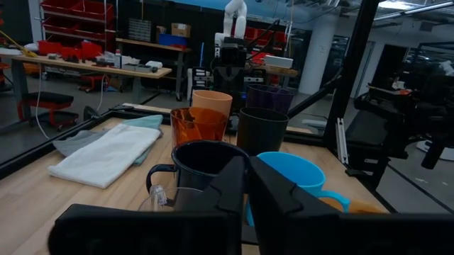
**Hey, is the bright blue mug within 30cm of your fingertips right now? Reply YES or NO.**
YES

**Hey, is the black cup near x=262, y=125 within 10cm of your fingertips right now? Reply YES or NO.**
NO

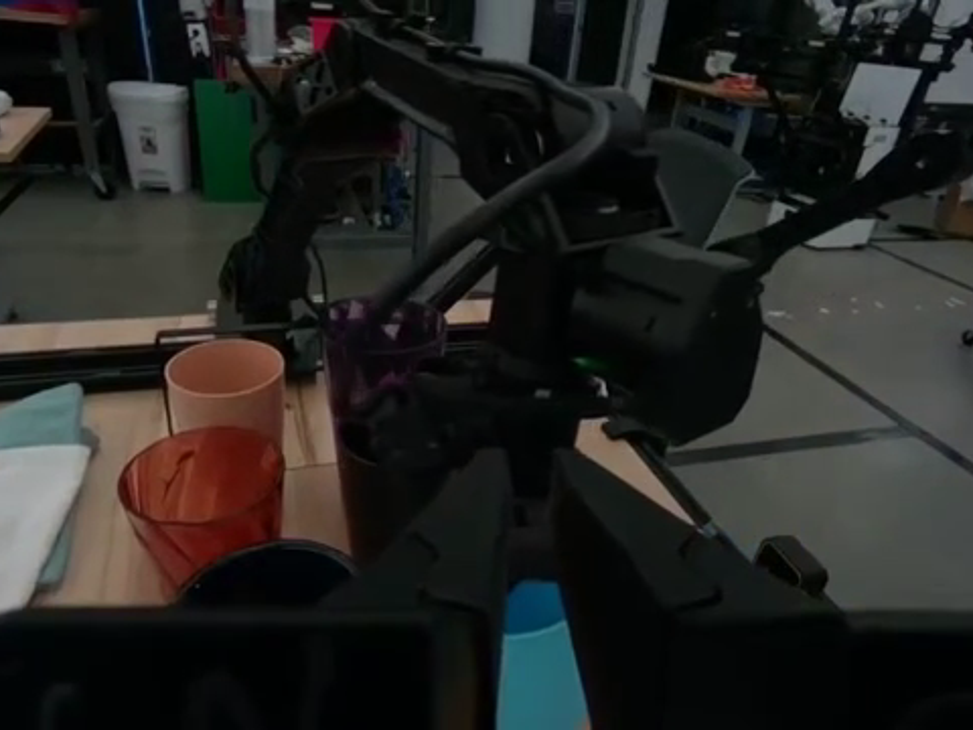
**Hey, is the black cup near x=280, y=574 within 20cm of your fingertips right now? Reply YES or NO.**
NO

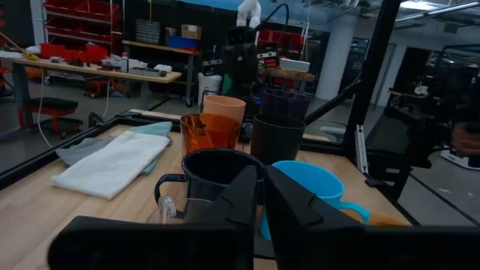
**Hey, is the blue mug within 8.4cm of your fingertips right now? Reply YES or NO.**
NO

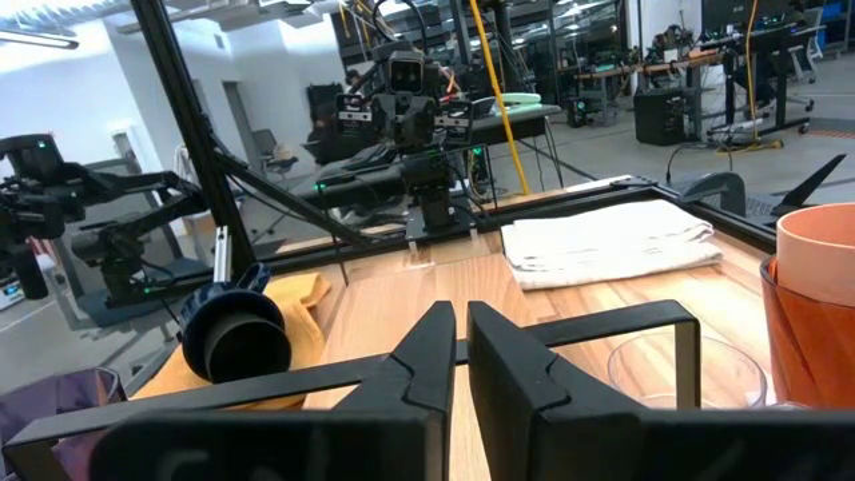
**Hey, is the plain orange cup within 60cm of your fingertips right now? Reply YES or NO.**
YES

